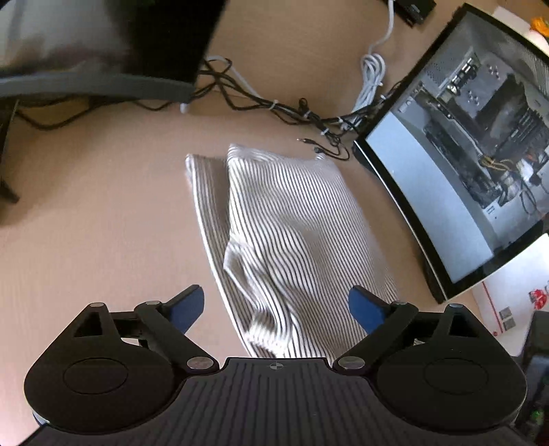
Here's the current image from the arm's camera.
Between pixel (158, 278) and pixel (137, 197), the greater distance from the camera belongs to pixel (137, 197).
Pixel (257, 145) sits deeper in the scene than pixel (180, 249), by 0.162 meters.
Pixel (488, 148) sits 0.257 meters from the camera.
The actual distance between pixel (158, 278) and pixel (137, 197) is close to 0.097 meters.
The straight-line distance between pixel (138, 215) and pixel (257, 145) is 0.232 meters.
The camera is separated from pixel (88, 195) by 0.222 meters.
